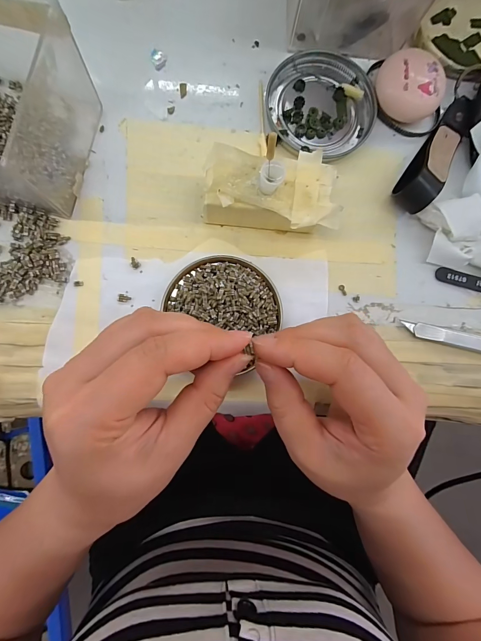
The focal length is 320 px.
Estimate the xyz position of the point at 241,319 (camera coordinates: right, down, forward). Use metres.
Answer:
(0.001, 0.000, 0.211)

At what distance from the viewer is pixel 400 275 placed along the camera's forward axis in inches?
9.08

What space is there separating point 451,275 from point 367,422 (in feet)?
0.511

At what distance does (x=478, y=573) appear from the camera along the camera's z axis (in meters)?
0.256

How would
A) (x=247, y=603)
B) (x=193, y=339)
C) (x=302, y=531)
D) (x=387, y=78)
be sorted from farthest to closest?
(x=302, y=531)
(x=387, y=78)
(x=247, y=603)
(x=193, y=339)

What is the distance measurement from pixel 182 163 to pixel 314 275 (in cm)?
12.3

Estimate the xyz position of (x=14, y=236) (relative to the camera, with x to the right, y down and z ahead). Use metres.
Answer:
(-0.150, -0.055, 0.208)

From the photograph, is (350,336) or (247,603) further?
(247,603)

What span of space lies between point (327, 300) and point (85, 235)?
0.174 metres

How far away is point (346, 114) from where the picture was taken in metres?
0.235

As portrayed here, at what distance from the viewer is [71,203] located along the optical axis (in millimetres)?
212

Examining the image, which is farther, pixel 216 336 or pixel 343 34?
pixel 343 34

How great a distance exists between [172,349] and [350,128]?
218 mm

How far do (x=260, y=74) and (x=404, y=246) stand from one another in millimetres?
165

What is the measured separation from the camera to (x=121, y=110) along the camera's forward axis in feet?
0.731

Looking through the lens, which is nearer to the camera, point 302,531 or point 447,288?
point 447,288

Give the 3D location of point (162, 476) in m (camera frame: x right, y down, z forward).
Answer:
(-0.037, 0.074, 0.149)

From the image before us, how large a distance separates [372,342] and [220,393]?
7.7 centimetres

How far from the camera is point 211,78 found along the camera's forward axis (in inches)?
9.11

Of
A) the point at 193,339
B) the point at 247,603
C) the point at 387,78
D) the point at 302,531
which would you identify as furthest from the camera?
the point at 302,531

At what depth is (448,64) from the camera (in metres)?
0.235

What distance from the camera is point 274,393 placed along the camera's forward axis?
0.157 m

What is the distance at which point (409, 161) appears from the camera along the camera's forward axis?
23.7 cm
